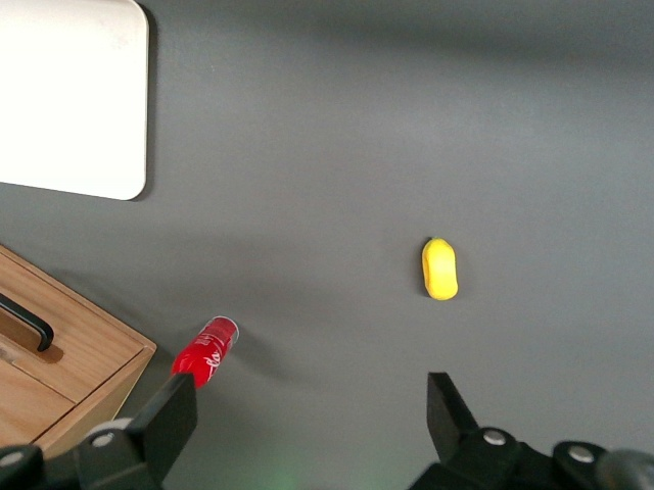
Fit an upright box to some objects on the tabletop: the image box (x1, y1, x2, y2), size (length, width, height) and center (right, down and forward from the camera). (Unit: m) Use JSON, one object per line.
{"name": "yellow block", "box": [422, 238, 458, 300], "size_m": [0.079, 0.040, 0.051], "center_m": [0.150, 0.031, 0.534]}

